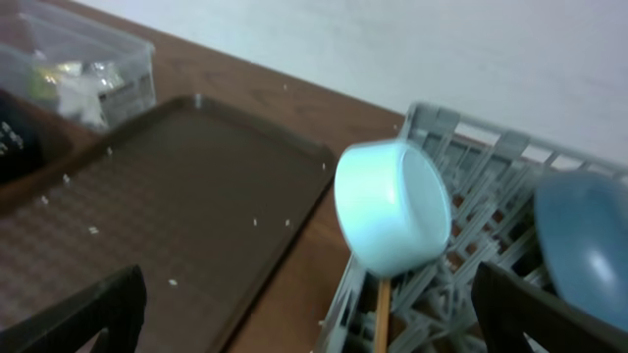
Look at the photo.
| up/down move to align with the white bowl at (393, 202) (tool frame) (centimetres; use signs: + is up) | -4 |
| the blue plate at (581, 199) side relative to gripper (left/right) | right |
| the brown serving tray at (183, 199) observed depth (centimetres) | 39 |
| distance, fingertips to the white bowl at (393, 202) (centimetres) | 15 |
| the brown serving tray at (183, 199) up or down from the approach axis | down |
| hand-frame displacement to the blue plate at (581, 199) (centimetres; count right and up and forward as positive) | [24, -7, 18] |
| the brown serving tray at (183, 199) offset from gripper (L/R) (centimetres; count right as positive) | -16 |
